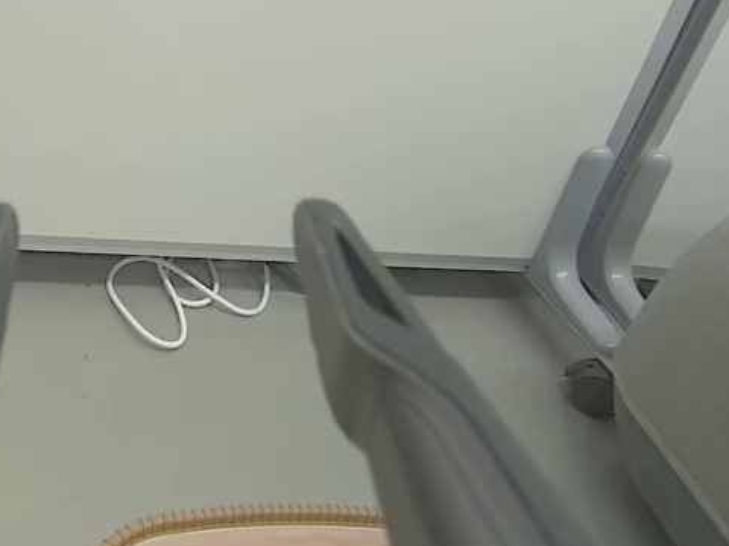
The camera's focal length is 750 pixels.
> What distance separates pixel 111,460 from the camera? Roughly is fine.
0.68 m.
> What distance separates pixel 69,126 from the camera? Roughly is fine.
0.71 m.
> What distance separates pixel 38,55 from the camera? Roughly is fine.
0.65 m.
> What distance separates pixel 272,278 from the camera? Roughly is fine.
0.97 m.
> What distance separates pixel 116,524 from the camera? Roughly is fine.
0.63 m.
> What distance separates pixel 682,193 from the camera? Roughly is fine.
1.02 m.
